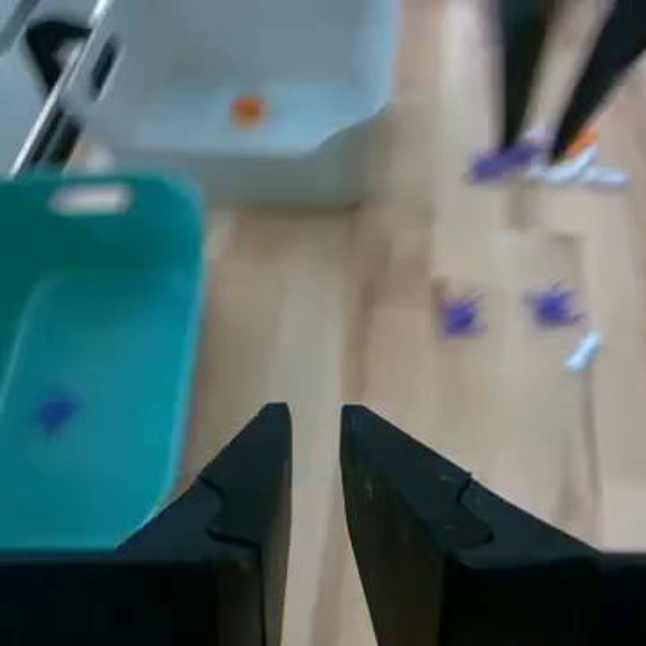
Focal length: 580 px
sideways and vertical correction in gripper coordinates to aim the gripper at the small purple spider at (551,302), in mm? 158 right, then 46 down
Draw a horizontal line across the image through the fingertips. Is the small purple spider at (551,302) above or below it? above
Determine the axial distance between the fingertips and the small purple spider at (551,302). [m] 0.229
